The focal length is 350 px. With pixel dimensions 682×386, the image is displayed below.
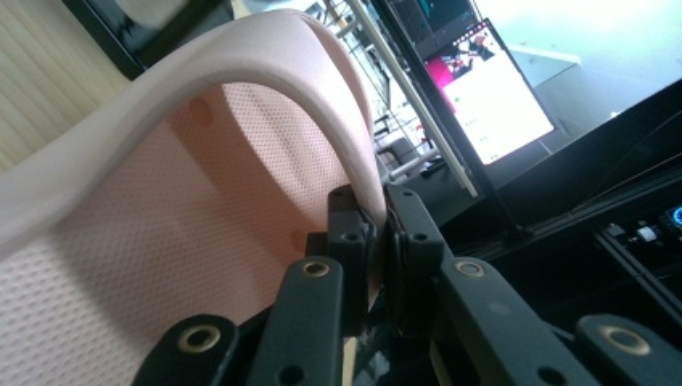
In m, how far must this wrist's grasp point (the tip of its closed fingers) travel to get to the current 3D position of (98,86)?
0.189

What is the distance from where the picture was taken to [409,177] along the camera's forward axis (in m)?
1.889

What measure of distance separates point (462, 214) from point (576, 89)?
3.534m

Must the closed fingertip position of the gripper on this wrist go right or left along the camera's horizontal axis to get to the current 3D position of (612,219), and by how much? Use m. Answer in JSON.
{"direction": "right", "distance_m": 0.866}

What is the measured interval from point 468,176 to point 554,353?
4.909ft

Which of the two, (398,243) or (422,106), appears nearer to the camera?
(398,243)

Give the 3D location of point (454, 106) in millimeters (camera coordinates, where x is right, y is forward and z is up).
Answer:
(544, 1647, 410)

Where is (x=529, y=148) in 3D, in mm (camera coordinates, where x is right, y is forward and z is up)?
(874, 1593, 206)

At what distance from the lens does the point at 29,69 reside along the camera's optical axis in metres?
0.171

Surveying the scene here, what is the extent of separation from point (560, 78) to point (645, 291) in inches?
151.02

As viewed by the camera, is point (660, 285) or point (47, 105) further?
point (660, 285)

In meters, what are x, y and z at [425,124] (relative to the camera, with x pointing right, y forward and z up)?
(0.341, 1.382, 0.274)

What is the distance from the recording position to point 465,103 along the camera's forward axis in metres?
1.630

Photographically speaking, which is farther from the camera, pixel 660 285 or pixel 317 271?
pixel 660 285

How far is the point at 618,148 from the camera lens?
1157 mm

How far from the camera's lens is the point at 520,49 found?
4419mm

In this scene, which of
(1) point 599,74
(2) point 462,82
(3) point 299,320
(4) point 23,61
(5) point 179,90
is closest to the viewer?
(3) point 299,320

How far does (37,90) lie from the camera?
0.169 m

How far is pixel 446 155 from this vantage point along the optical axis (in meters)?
1.410

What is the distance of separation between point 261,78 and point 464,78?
172.0 cm

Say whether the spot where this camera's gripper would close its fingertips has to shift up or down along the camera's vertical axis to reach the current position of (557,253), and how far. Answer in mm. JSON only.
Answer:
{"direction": "down", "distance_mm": 197}

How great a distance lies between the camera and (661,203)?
3.481ft

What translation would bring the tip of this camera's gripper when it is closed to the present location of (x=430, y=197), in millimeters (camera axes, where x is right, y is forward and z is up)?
(442, 1620, -8)

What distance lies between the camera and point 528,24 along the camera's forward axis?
163.42 inches

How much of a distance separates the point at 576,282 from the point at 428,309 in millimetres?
1399

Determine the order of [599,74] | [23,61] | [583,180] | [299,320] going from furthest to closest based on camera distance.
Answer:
[599,74], [583,180], [23,61], [299,320]

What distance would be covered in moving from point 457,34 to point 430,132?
20.34 inches
